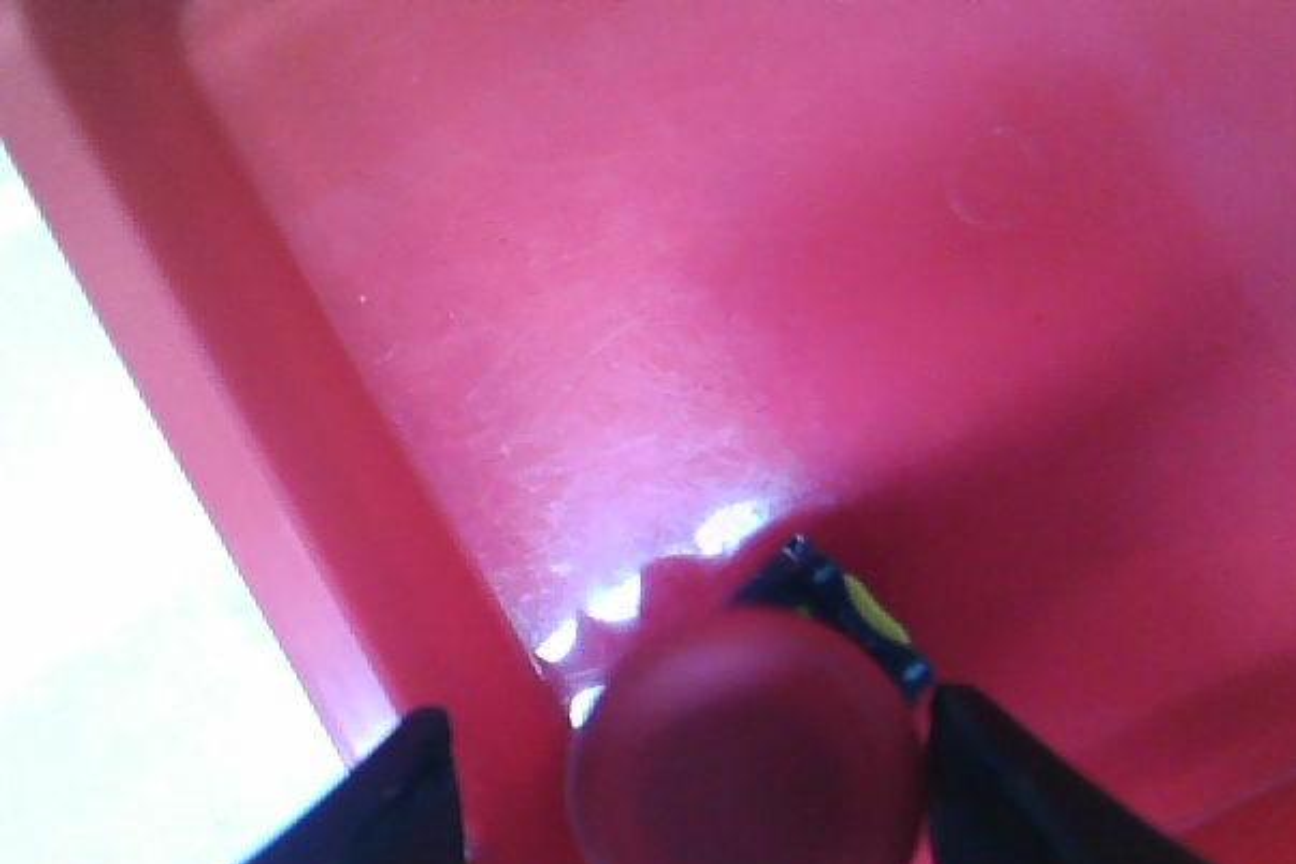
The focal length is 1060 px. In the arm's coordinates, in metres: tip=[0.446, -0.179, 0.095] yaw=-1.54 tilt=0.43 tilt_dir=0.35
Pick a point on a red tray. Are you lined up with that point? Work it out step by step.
Red tray: pixel (504, 306)
Going straight down, the gripper lands at: (708, 781)
Error right in the image ≈ -0.044 m
Error up in the image ≈ 0.069 m
Image right, in the arm's axes = (cos(yaw), sin(yaw)) = (cos(-1.54), sin(-1.54)) = (0.031, -1.000)
Image up, in the arm's axes = (-sin(yaw), cos(yaw)) = (1.000, 0.031)
Move = error right · image right + error up · image up = -0.044 · (0.031, -1.000) + 0.069 · (1.000, 0.031) = (0.068, 0.046) m
New position = tip + move = (0.446, -0.179) + (0.068, 0.046) = (0.514, -0.133) m
Distance to move = √(0.068² + 0.046²) = 0.082 m
Lined up (within 0.02 m)? 0.082 ≥ 0.02, so no
